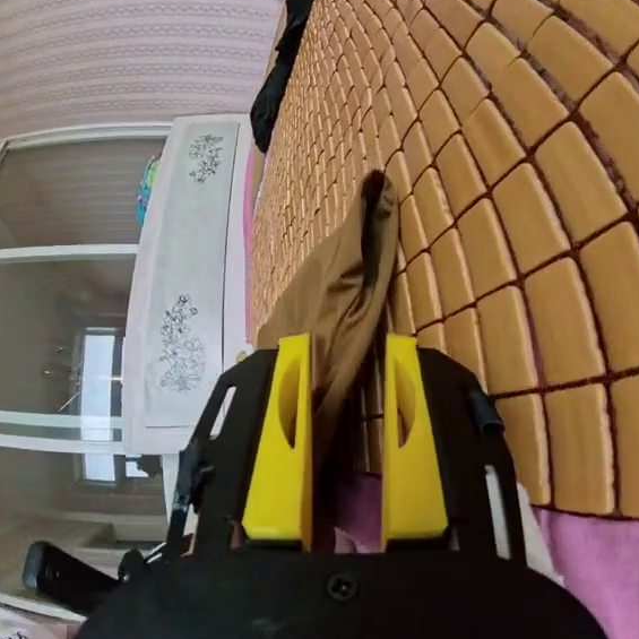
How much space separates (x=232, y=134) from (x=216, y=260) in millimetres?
913

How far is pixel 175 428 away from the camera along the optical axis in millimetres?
1237

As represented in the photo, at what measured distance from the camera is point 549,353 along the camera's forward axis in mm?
92

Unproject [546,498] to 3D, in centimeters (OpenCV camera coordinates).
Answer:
(8.1, 6.3, 8.3)

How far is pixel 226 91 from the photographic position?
1.68 meters

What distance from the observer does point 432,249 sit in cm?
16.2

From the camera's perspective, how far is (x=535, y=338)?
0.10 m

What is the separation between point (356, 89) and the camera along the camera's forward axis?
28.1 cm

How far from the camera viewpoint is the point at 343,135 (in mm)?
313

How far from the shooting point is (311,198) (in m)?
0.42

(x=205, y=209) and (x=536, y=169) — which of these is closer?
(x=536, y=169)

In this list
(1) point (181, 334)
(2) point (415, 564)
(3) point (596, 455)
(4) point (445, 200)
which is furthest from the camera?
(1) point (181, 334)

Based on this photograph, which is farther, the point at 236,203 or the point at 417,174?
the point at 236,203

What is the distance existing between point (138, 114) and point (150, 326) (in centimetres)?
149.8

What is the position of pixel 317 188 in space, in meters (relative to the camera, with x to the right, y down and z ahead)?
(-0.005, -0.173, 0.401)

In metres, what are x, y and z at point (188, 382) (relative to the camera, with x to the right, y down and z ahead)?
(-0.578, 0.270, 1.308)

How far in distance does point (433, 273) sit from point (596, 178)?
9.6 centimetres

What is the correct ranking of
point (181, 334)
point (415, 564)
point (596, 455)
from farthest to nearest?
1. point (181, 334)
2. point (596, 455)
3. point (415, 564)

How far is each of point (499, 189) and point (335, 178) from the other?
0.798ft

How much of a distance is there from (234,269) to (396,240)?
1407 millimetres

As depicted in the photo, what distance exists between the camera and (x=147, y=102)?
1.62m

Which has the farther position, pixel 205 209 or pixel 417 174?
pixel 205 209

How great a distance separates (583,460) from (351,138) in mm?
317
